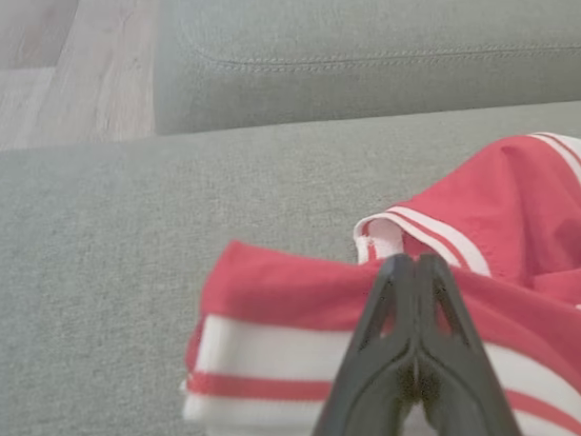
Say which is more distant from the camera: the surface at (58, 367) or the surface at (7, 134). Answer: the surface at (7, 134)
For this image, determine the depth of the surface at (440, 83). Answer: 45.7 centimeters
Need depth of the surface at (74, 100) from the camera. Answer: 102.9 centimeters
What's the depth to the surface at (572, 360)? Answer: 12.7 centimeters
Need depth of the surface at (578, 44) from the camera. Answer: 46.1 centimeters
